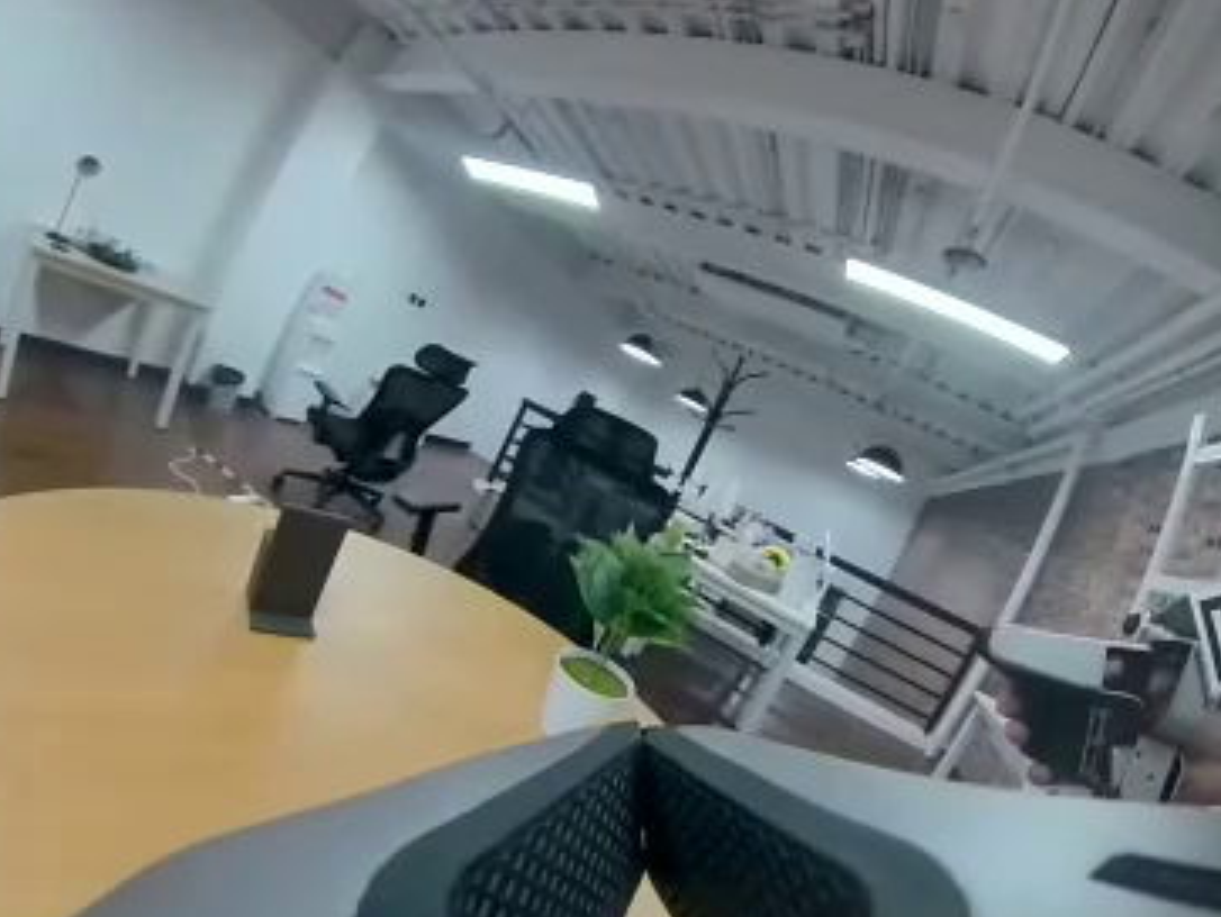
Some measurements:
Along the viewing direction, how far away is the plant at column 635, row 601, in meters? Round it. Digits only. 0.59
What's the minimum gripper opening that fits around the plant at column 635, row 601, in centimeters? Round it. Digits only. 13
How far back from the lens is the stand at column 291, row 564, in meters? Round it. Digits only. 0.52
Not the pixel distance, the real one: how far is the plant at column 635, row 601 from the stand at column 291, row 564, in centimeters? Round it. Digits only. 41
